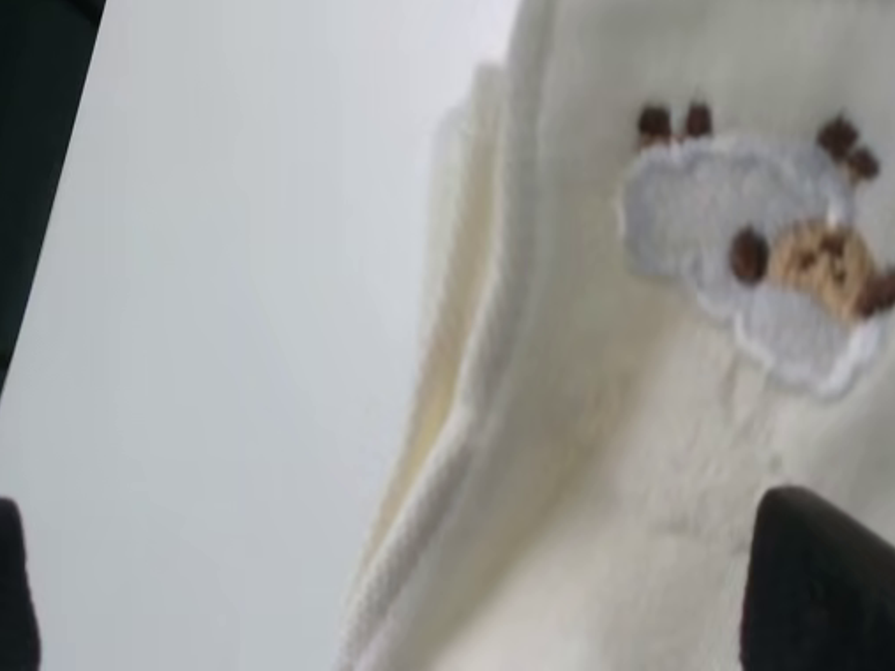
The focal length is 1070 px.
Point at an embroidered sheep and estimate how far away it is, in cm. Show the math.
Pixel: (754, 256)
Opposite edges: (639, 120), (892, 307)
Apparent span = √((892 - 639)² + (307 - 120)²) = 315 px
Physical span ≈ 4.0 cm
Distance from the camera = focal length × physical span / apparent span = 1070 × 4.0 / 315 = 13.6 cm
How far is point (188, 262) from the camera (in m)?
0.354
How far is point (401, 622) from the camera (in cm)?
16.5
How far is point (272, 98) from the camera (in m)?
0.316
